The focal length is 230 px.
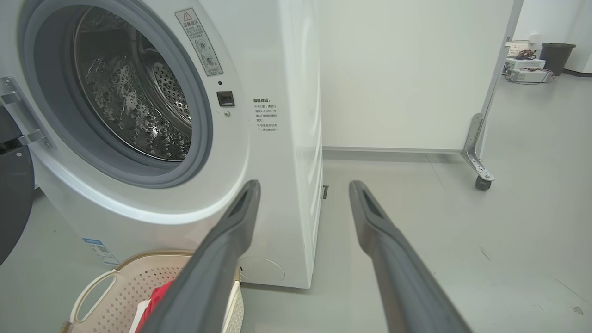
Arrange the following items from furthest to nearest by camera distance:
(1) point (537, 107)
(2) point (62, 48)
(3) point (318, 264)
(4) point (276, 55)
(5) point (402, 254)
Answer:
(1) point (537, 107), (3) point (318, 264), (2) point (62, 48), (4) point (276, 55), (5) point (402, 254)

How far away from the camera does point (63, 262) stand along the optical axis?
691 mm

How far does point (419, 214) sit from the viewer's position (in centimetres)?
73.5

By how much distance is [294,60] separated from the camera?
0.288 m

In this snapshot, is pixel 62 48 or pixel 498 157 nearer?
pixel 62 48

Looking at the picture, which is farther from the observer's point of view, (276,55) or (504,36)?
(504,36)

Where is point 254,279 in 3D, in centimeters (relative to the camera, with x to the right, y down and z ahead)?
(-9.7, 22.4, 53.4)

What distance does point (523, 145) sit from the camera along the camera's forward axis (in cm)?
103.5

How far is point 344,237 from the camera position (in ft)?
2.252

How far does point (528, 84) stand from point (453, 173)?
79.11 inches

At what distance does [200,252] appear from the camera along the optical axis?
2.80 inches

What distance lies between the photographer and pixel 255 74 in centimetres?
27.3

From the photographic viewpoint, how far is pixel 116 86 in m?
0.574

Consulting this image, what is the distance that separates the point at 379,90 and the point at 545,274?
0.717 metres

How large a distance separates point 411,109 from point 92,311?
1.068m

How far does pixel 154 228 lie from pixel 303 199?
319 millimetres

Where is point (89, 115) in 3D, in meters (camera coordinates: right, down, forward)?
(-0.417, -0.139, 0.446)

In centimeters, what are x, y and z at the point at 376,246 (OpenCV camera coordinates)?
(2.8, 2.1, 7.8)

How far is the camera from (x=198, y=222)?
1.423ft

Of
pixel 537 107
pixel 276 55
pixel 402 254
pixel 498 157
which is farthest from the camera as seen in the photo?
pixel 537 107

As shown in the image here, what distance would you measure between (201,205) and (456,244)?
67.3 cm

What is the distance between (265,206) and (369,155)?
83.0 centimetres
